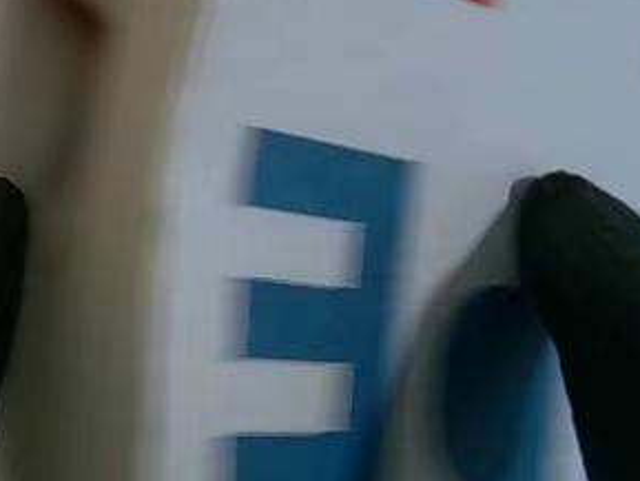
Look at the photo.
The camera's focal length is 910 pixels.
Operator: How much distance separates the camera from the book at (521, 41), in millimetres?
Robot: The depth is 112 millimetres.
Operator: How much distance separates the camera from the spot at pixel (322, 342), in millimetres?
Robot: The depth is 94 millimetres.
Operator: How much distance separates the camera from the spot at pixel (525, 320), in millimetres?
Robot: The depth is 110 millimetres.
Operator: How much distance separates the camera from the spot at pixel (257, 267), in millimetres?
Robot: The depth is 90 millimetres.
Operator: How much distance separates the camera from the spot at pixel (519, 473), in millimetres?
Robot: The depth is 112 millimetres.
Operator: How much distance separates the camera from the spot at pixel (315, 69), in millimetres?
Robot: The depth is 95 millimetres.
